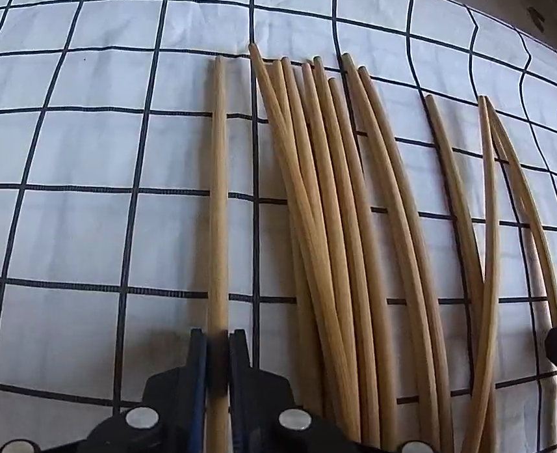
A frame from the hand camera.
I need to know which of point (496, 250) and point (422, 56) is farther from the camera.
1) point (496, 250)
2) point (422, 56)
2
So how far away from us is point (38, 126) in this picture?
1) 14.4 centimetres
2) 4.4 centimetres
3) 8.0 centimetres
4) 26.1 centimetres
1
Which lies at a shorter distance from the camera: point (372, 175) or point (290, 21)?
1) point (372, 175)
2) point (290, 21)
1
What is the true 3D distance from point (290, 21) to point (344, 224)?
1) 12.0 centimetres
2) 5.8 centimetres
1
